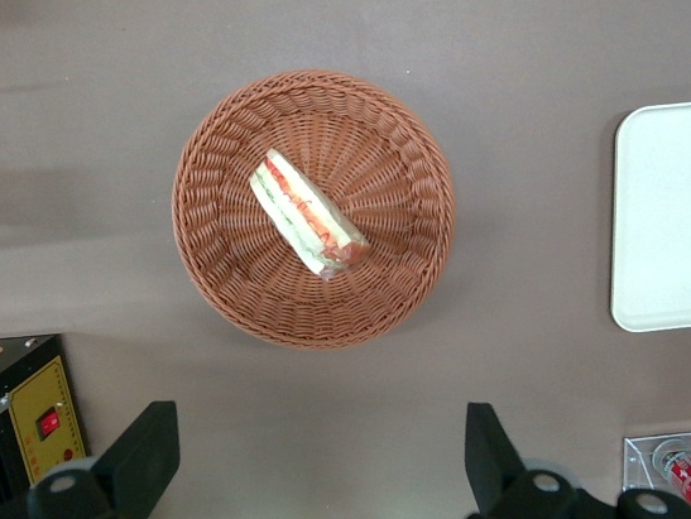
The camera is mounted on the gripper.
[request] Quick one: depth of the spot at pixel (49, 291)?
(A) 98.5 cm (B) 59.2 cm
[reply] B
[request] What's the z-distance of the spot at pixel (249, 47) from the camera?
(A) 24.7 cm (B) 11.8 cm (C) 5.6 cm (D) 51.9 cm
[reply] D
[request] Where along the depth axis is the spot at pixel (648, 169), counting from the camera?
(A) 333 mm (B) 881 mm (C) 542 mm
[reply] C
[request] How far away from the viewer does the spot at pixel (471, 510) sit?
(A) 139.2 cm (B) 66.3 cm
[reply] B
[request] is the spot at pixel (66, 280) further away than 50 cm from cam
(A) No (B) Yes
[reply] B
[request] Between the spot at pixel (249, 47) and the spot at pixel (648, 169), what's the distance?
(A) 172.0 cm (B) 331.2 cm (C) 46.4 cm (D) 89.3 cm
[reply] C
